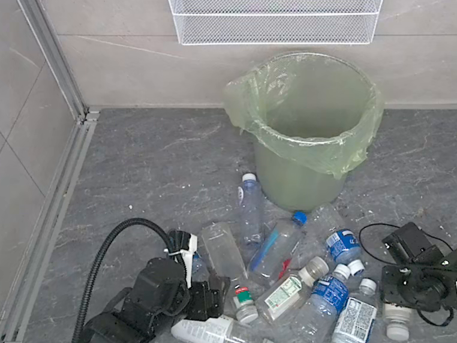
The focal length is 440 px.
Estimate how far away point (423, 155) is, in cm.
113.0
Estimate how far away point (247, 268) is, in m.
0.886
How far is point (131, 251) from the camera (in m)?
0.962
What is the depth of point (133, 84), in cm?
119.6
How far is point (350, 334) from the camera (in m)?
0.785
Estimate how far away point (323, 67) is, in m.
0.945
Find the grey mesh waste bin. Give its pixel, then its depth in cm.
(295, 184), 97.1 cm
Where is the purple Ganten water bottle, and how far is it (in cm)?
(250, 199), 102.8 cm
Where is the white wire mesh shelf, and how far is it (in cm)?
(271, 10), 95.3 cm
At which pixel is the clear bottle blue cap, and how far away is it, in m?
(280, 240), 0.957 m
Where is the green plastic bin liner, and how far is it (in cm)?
(309, 105), 101.5 cm
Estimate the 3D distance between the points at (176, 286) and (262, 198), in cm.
42.4
